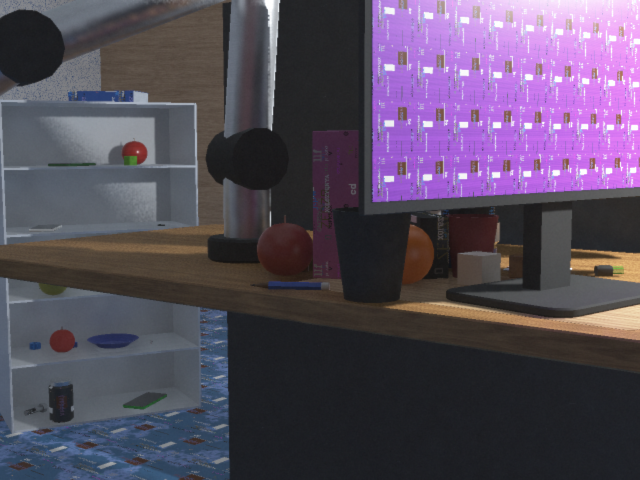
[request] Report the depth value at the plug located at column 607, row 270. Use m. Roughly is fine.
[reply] 1.2
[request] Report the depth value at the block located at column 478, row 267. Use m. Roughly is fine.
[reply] 1.1
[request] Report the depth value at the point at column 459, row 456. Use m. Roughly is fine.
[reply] 1.7
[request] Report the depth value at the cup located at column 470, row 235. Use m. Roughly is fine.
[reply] 1.2
